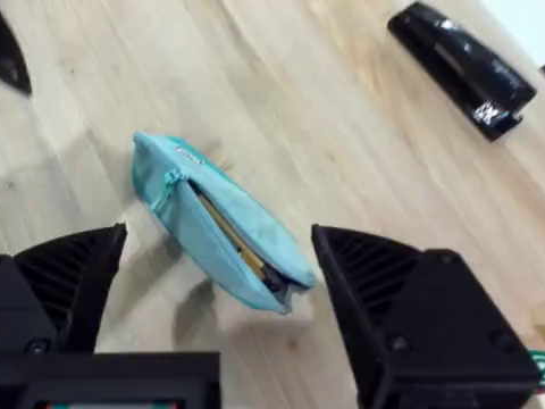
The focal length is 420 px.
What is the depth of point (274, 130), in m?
0.486
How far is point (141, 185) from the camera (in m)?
0.463
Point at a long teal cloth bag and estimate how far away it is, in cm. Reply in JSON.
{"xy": [176, 176], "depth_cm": 38.0}
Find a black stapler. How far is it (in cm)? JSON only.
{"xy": [488, 90], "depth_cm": 42.9}
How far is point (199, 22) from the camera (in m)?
0.532
